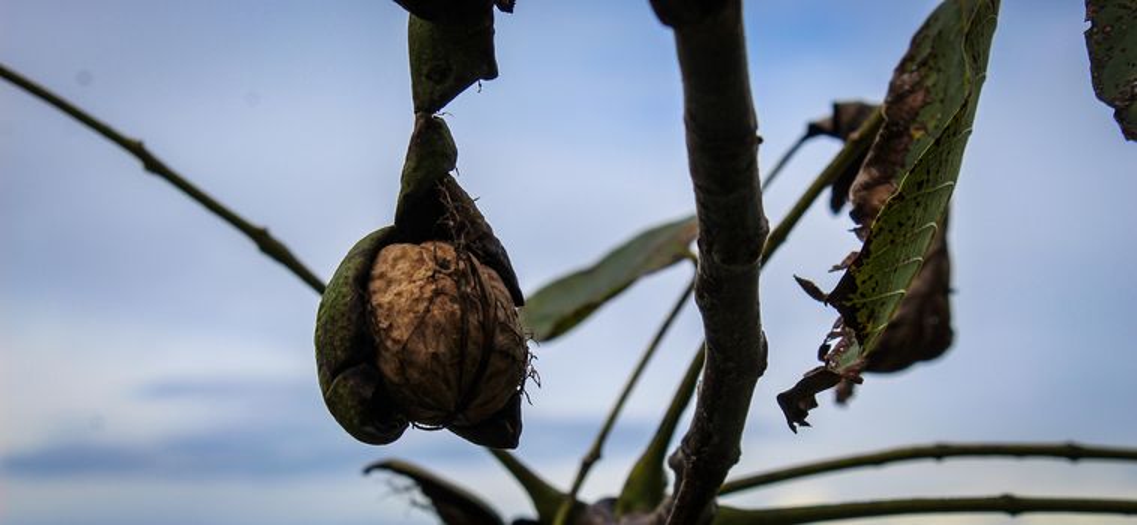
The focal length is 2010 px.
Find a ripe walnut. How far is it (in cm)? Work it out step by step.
Position in the image: (444, 333)
Endpoints: (401, 243), (482, 420)
Span in pixels = sqrt((482 - 401)^2 + (420 - 243)^2) = 195 px
True span: about 3.4 cm
Distance = focal length * true span / span in pixels = 2010 * 3.4 / 195 = 35.0 cm
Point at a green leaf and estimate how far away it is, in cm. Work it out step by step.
Position in the image: (605, 279)
Endpoints: (525, 326), (696, 224)
Span in pixels = sqrt((696 - 525)^2 + (326 - 224)^2) = 199 px
True span: about 5.6 cm
Distance = focal length * true span / span in pixels = 2010 * 5.6 / 199 = 56.6 cm
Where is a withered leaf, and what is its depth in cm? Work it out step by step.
Position in the image: (915, 318)
Endpoints: (842, 402), (947, 216)
Span in pixels = sqrt((947 - 842)^2 + (402 - 216)^2) = 214 px
True span: about 5.9 cm
Distance = focal length * true span / span in pixels = 2010 * 5.9 / 214 = 55.4 cm
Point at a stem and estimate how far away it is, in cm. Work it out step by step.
Position in the image: (827, 179)
Endpoints: (762, 260), (882, 114)
Span in pixels = sqrt((882 - 762)^2 + (260 - 114)^2) = 189 px
True span: about 4.4 cm
Distance = focal length * true span / span in pixels = 2010 * 4.4 / 189 = 46.8 cm
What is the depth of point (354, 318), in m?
0.34
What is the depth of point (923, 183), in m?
0.35
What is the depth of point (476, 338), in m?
0.35
